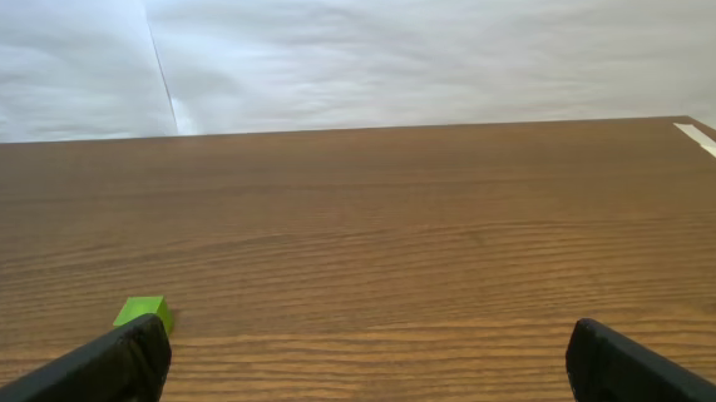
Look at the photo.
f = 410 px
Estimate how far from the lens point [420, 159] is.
544mm
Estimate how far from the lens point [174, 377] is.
279mm
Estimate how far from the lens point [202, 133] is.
637mm
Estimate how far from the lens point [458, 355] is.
287mm
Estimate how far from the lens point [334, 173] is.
518mm
